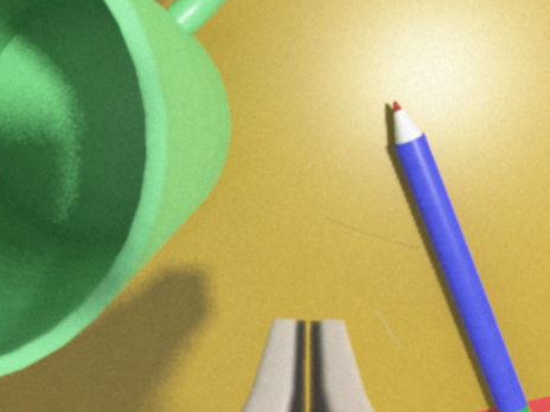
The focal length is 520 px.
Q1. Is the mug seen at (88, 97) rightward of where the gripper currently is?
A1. no

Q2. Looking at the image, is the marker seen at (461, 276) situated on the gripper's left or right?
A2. It's right for the marker seen at (461, 276).

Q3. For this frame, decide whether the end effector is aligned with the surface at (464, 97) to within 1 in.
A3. no

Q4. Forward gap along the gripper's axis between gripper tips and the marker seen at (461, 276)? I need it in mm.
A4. 80 mm ahead.

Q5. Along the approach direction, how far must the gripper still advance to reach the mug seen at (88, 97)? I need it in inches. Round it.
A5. Around 4 in forward.

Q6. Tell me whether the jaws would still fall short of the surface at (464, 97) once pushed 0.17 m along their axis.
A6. no

